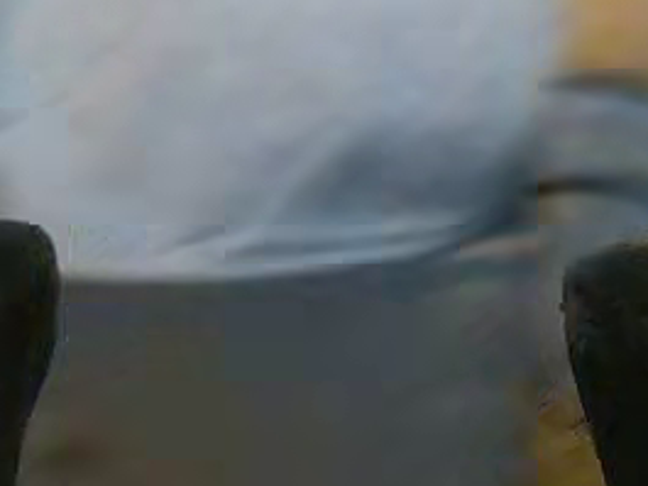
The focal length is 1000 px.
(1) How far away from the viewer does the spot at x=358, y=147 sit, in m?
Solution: 0.426 metres
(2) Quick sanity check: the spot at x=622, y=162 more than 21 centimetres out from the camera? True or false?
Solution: True
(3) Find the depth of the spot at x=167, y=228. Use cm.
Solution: 42.4 centimetres
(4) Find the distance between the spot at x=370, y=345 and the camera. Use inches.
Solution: 18.4 inches
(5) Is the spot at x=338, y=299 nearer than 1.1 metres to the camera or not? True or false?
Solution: True
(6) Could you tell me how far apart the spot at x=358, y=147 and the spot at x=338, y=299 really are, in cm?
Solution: 6.8 centimetres
